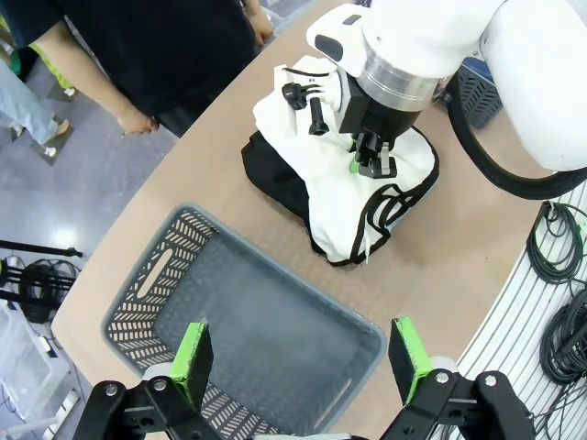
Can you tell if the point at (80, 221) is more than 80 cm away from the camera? Yes.
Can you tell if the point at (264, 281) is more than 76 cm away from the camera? No.
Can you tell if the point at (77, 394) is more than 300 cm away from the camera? No.
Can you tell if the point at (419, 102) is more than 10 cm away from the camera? Yes.
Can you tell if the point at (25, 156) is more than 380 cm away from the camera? No.
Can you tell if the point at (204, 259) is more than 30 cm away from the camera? Yes.
